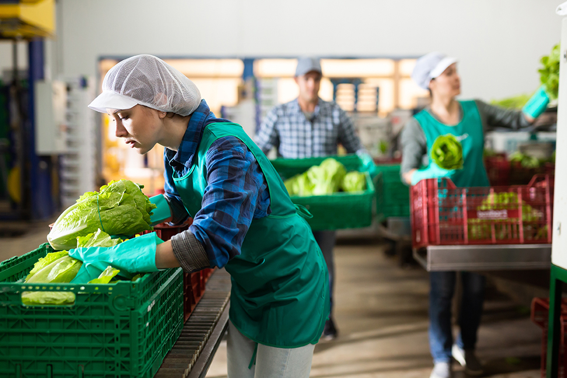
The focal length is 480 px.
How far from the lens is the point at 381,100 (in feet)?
33.1

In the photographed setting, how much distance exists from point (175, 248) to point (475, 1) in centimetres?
994

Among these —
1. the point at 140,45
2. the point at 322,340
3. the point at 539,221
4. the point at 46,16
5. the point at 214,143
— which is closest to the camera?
the point at 214,143

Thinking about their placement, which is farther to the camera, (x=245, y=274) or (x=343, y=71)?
(x=343, y=71)

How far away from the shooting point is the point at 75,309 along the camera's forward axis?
105cm

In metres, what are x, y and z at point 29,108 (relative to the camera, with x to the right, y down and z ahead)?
(-3.98, -1.26, 7.44)

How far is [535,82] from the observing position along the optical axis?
9.48 meters

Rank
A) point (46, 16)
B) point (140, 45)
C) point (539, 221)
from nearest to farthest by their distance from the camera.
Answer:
point (539, 221)
point (46, 16)
point (140, 45)

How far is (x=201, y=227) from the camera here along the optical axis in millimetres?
1106

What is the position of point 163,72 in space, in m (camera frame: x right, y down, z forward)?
(-0.32, -0.32, 1.28)

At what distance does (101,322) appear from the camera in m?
1.05

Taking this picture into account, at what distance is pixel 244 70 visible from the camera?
9555 millimetres

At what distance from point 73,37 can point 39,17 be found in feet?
10.0

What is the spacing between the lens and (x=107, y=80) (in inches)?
49.7

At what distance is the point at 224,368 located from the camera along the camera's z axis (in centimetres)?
303

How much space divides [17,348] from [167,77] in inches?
29.5

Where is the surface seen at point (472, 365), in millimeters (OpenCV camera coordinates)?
(1138, 1061, 2857)

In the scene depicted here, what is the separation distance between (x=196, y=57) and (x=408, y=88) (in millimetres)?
4454

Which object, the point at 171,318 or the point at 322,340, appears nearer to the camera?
the point at 171,318

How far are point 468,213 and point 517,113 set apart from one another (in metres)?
0.81

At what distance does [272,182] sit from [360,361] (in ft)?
7.05

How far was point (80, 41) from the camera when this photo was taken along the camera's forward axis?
30.7 feet

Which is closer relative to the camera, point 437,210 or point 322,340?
point 437,210
